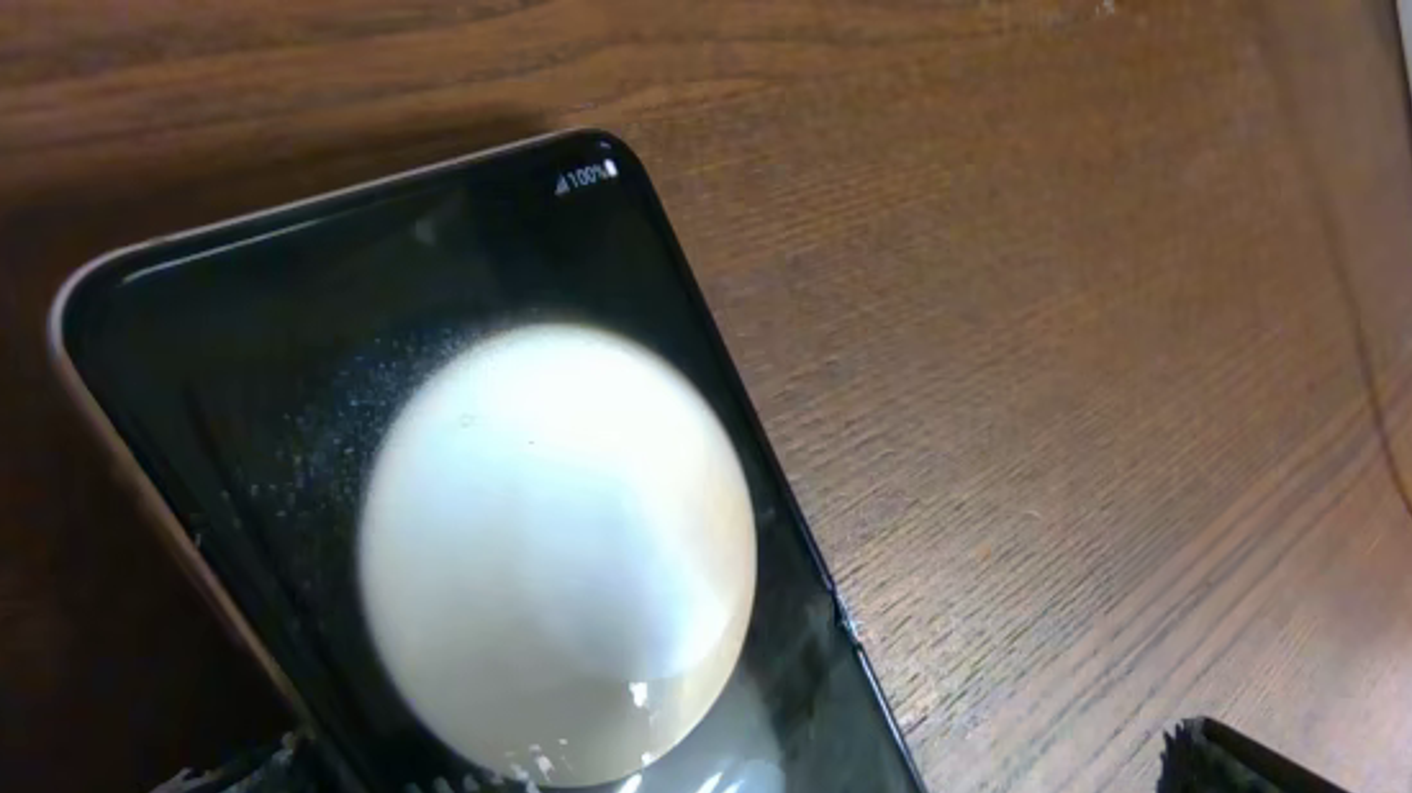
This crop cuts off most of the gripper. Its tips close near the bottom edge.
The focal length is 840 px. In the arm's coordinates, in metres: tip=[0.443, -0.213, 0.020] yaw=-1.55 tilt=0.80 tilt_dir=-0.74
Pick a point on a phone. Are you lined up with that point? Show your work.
Phone: at (252, 334)
Where the gripper would land if it went straight down: (643, 707)
Offset right in the image ≈ -0.053 m
Offset up in the image ≈ 0.043 m
Image right, in the arm's axes = (cos(yaw), sin(yaw)) = (cos(-1.55), sin(-1.55)) = (0.021, -1.000)
Image up, in the arm's axes = (-sin(yaw), cos(yaw)) = (1.000, 0.021)
Move = offset right × image right + offset up × image up = -0.053 × (0.021, -1.000) + 0.043 × (1.000, 0.021) = (0.042, 0.054) m
Goal = tip + move = (0.443, -0.213) + (0.042, 0.054) = (0.485, -0.159) m
Length of the move = √(0.042² + 0.054²) = 0.068 m
Lined up (within 0.02 m)? 0.068 ≥ 0.02, so no
